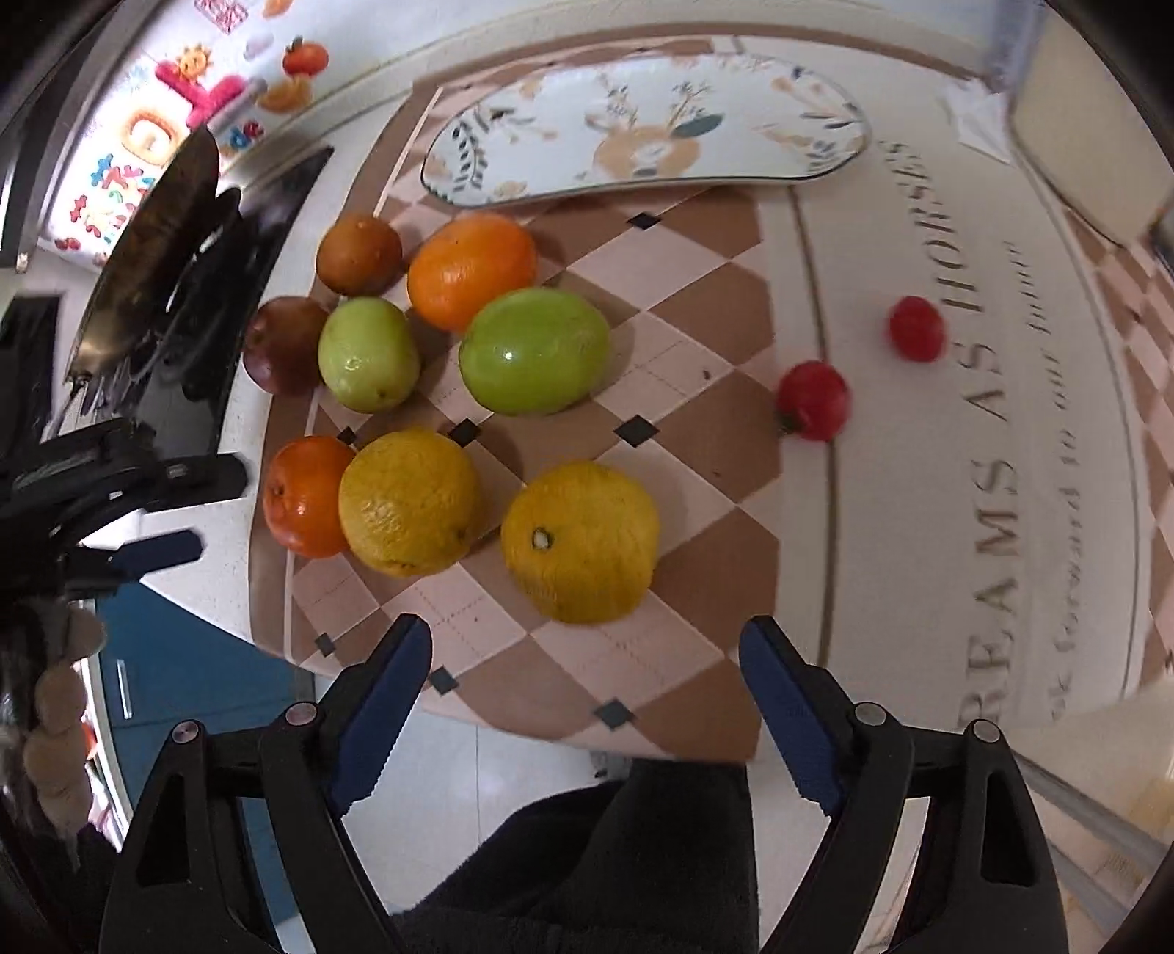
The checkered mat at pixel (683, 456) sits 187 mm from the camera.
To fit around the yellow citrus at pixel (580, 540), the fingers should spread 53 mm.
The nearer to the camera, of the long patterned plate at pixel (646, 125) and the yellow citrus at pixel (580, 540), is the yellow citrus.
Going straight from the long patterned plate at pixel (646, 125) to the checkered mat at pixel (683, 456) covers 222 mm.
